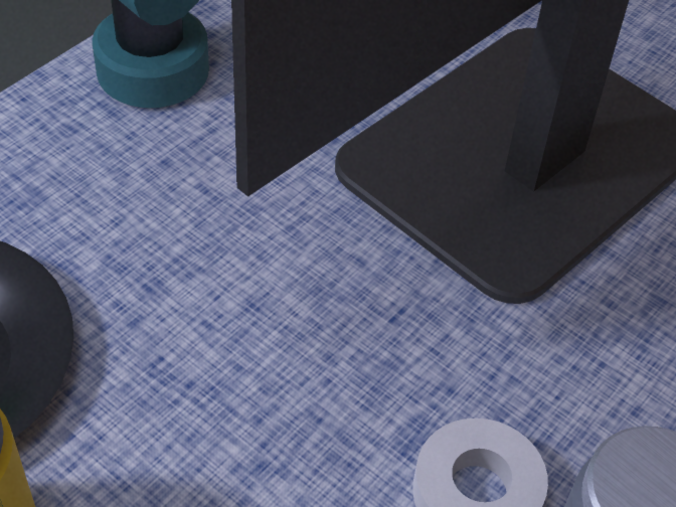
What depth does the camera see the monitor at [462, 125] at (centimeters)?
80.4 cm
Could you estimate how far the point at [328, 28] is from the camera (centimeters)?
53.2 cm
What depth would a depth sensor at the camera report for the point at [95, 4] (centimeters)?
194.0 cm
How far away from the viewer does the point at [248, 42] sit (centimeters)?
49.5 cm
